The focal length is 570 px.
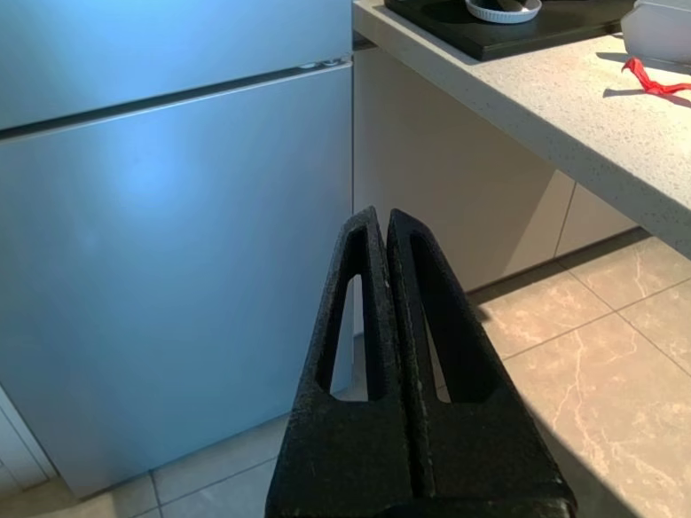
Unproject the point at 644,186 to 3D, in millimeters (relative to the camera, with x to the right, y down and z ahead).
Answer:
(256, -63, 497)

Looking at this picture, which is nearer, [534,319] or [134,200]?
[134,200]

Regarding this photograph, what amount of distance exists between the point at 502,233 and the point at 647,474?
0.573m

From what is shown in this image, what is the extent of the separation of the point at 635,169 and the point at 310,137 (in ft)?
1.595

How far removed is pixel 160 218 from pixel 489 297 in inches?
38.40

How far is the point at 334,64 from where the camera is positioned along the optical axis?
0.825m

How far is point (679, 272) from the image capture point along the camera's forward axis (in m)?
1.583

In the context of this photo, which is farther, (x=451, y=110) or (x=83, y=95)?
(x=451, y=110)

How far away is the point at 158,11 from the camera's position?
670mm

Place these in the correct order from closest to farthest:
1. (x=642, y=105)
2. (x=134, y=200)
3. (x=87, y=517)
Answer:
1. (x=642, y=105)
2. (x=134, y=200)
3. (x=87, y=517)

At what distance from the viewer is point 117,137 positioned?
0.738 m

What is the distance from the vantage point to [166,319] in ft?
3.139

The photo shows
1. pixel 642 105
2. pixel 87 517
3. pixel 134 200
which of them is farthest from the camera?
pixel 87 517

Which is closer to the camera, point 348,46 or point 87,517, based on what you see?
point 348,46

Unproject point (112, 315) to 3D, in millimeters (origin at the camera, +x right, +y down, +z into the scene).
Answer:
(-362, 86, 903)

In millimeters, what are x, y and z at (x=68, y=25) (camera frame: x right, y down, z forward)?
(-309, -262, 638)

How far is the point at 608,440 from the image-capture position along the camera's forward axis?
1233 millimetres

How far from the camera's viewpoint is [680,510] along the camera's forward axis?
112.2 cm

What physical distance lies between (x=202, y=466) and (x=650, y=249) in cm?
132.1

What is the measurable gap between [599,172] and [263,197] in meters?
0.512

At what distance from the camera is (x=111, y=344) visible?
937 mm

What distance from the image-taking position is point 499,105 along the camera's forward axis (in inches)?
24.70

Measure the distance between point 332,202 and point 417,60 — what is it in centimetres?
29.5
